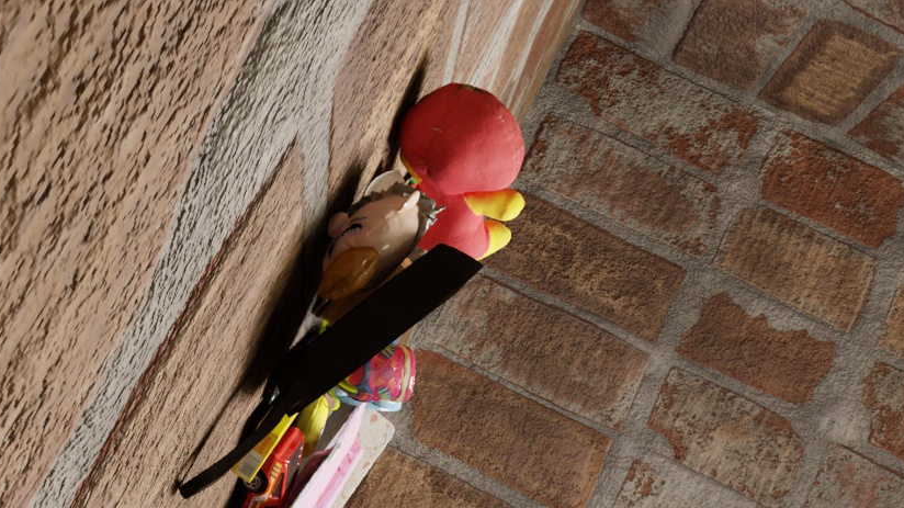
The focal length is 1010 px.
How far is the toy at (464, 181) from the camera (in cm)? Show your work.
Edges: (464, 84), (465, 254)
Real size ≈ 17.6 cm
Size in the image = √((465 − 464)² + (254 − 84)²) = 170 px
Distance from the camera = focal length × real size / size in the image = 1010 × 17.6 / 170 = 104.6 cm
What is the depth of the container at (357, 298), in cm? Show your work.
Edges: (315, 315), (412, 262)
Real size ≈ 11.7 cm
Size in the image = √((412 − 315)² + (315 − 262)²) = 111 px
Distance from the camera = focal length × real size / size in the image = 1010 × 11.7 / 111 = 106.5 cm
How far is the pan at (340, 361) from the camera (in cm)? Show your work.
Edges: (177, 488), (473, 257)
Real size ≈ 33.6 cm
Size in the image = √((473 − 177)² + (488 − 257)²) = 375 px
Distance from the camera = focal length × real size / size in the image = 1010 × 33.6 / 375 = 90.5 cm
